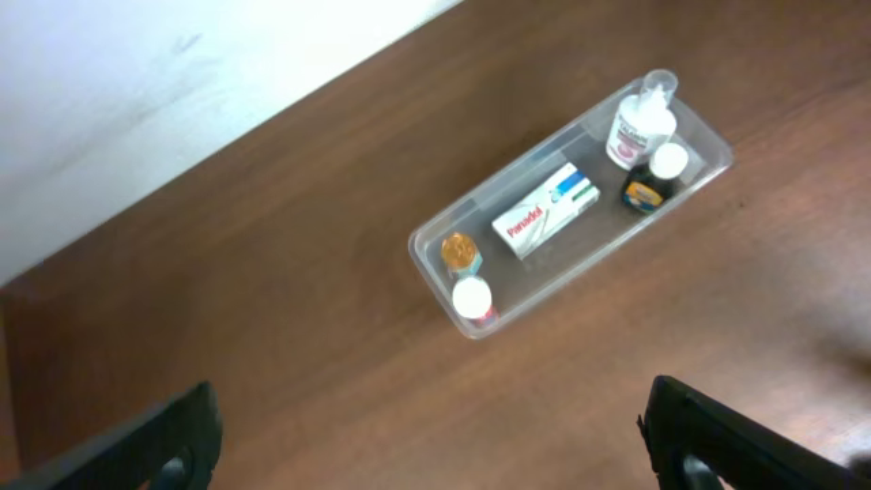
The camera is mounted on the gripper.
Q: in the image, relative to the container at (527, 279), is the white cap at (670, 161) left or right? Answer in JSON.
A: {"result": "right"}
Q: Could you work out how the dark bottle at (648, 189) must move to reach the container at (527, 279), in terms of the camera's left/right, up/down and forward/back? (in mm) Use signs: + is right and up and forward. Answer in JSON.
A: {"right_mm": -116, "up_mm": -100, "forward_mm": 65}
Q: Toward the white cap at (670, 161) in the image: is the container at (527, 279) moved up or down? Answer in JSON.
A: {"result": "up"}
